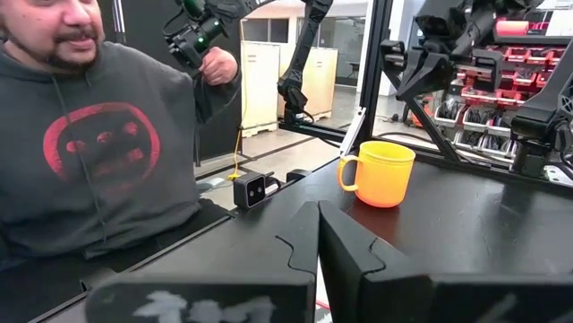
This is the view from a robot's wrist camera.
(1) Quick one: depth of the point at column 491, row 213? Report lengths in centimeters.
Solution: ~48.2 cm.
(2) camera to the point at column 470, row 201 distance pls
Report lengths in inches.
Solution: ~20.3 in.
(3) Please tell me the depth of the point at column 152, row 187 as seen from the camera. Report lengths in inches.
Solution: ~26.4 in.
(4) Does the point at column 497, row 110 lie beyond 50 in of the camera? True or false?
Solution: True.
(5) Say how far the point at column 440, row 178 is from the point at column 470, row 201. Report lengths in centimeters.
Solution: ~10.2 cm.
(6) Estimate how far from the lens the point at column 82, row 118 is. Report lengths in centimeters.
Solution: ~54.3 cm.
